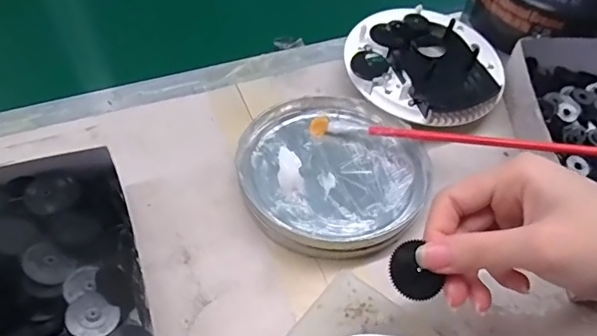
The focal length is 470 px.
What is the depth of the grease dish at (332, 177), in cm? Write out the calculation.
Endpoints: (237, 177), (430, 177)
Actual span ≈ 13.4 cm
Span in the image = 430 − 237 = 193 px
Depth = focal length × actual span / span in the image = 470 × 13.4 / 193 = 32.6 cm
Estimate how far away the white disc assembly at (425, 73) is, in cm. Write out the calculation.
Endpoints: (344, 66), (503, 66)
Actual span ≈ 12.4 cm
Span in the image = 503 − 344 = 159 px
Depth = focal length × actual span / span in the image = 470 × 12.4 / 159 = 36.7 cm
